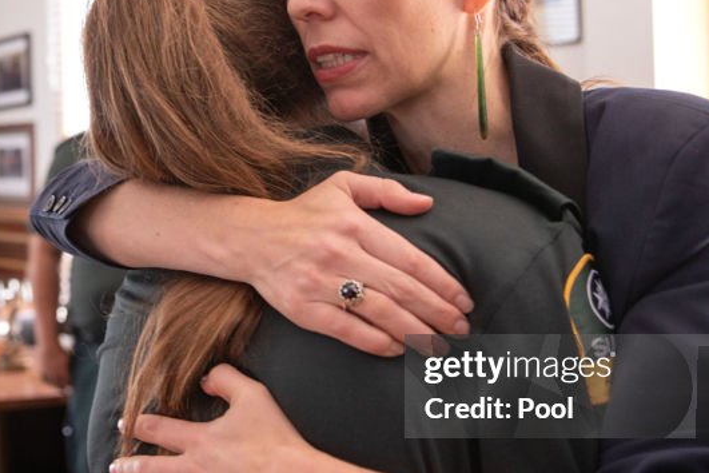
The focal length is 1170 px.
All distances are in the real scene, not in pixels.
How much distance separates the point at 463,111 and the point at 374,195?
277mm

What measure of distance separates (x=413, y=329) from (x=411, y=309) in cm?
2

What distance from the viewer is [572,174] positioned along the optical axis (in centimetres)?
113

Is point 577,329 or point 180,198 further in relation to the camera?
point 180,198

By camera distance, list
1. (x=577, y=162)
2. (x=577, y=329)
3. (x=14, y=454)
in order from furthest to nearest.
1. (x=14, y=454)
2. (x=577, y=162)
3. (x=577, y=329)

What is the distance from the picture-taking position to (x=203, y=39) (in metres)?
1.07

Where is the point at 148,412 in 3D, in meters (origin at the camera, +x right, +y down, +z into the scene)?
(-0.19, 0.16, 1.08)

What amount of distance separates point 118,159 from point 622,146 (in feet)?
1.60

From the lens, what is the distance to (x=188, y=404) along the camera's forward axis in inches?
41.4

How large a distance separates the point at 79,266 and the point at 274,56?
138cm

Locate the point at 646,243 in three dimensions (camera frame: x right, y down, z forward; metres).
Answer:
(0.25, 0.01, 1.02)

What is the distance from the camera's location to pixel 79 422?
360 cm

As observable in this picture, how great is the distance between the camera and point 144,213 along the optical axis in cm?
118

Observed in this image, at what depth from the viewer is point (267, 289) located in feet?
3.33

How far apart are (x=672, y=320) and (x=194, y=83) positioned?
0.46 metres

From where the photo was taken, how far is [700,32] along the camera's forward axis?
151 inches

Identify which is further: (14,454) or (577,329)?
(14,454)

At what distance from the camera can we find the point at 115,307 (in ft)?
3.96

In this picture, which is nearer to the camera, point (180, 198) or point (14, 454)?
point (180, 198)

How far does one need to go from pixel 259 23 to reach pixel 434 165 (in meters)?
0.27

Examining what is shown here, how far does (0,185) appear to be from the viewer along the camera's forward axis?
25.8 feet

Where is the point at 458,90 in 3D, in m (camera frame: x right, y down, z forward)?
(0.11, -0.15, 1.24)

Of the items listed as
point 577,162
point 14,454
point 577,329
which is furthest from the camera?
point 14,454
